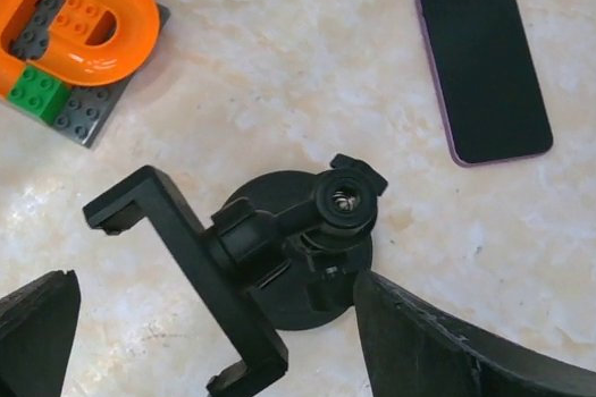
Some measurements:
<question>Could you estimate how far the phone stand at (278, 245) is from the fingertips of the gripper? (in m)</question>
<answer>Around 0.023 metres.</answer>
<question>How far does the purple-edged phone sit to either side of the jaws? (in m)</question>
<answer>Right by 0.195 metres.</answer>
